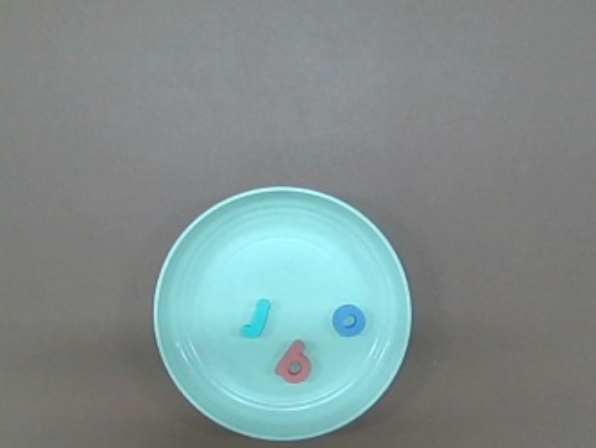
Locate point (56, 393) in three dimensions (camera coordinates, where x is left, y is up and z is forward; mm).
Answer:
(197, -138, 552)

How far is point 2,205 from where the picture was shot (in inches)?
21.36

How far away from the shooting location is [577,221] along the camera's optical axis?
1.819 ft

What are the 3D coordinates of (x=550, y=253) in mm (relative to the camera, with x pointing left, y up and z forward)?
(-201, -24, 555)

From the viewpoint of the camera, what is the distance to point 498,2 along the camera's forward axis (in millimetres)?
542

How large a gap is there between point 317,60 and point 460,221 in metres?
0.17

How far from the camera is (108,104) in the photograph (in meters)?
0.54

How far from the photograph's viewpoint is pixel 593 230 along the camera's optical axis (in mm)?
555

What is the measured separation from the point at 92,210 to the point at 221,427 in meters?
0.20

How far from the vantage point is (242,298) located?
548mm

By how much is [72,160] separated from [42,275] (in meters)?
0.09

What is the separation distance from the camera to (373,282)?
546mm

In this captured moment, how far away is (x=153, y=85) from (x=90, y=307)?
18.1 cm

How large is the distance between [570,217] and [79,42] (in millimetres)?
404

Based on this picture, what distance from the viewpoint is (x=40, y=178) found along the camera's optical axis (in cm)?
54.2

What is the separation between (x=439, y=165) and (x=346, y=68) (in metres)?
0.10

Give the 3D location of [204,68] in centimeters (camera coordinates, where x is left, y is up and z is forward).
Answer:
(7.1, 11.7, 54.1)

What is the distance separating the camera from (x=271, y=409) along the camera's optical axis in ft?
1.79
